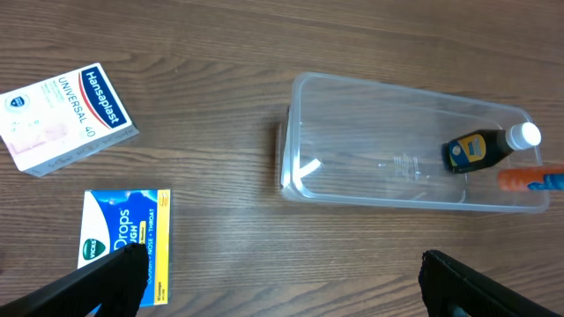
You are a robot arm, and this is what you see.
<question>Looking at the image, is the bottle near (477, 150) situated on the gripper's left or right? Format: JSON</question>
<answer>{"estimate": "right"}</answer>
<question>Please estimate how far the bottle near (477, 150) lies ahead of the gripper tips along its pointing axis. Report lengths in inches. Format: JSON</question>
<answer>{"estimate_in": 10.8}</answer>
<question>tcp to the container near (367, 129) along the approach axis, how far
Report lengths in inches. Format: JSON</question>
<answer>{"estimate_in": 12.6}</answer>
